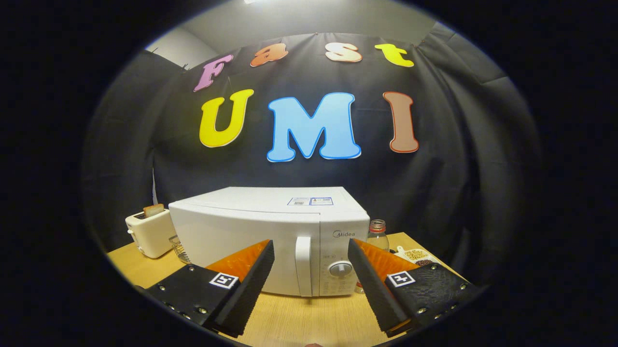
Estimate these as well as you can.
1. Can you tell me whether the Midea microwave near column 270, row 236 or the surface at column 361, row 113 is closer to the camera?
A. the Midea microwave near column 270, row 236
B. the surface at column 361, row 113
A
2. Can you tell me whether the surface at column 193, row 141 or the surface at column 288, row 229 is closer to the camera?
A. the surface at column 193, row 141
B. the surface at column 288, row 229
B
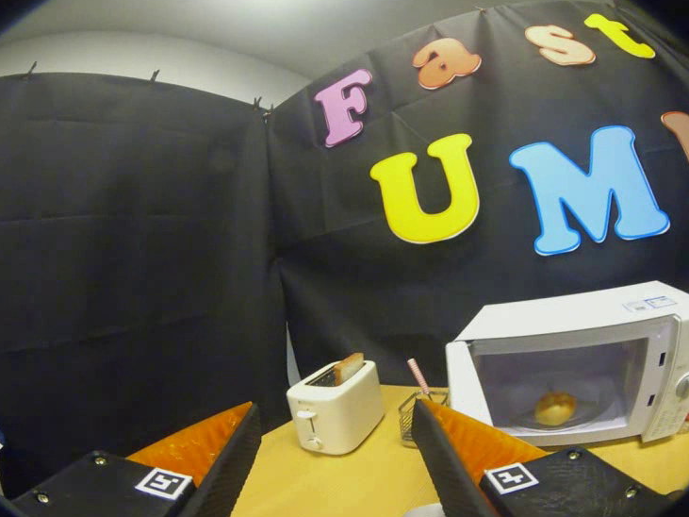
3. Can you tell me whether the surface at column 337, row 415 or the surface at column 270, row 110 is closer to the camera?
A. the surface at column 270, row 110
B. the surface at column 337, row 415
B
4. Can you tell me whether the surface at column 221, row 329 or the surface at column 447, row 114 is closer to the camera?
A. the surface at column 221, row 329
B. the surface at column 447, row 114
B
